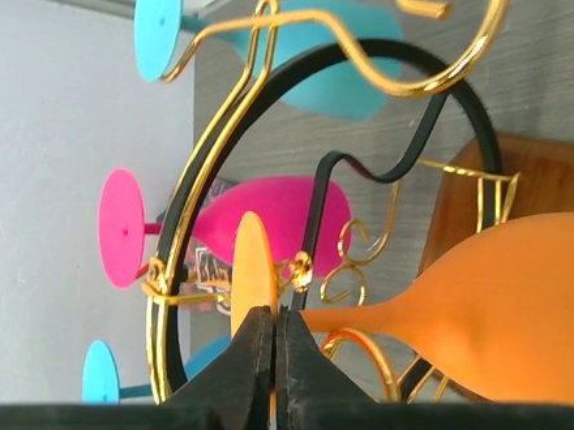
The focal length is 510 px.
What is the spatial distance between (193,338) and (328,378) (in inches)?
31.83

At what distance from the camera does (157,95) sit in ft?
2.89

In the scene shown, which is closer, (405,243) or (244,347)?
(244,347)

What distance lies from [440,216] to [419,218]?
3.3cm

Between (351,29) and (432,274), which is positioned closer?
(432,274)

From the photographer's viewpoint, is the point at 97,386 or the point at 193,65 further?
the point at 193,65

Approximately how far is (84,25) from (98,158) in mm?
203

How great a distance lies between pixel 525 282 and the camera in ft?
0.54

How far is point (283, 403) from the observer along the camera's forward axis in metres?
0.08

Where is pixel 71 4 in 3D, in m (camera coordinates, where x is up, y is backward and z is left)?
(0.316, -0.789, 0.325)

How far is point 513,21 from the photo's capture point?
405 mm

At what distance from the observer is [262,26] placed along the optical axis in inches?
9.39

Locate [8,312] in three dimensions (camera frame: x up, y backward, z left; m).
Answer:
(-0.148, -0.764, 0.425)

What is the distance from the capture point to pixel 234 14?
2.479 ft

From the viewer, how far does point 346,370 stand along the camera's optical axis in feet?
1.80

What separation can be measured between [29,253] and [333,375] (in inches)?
31.39

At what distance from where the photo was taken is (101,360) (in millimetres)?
338
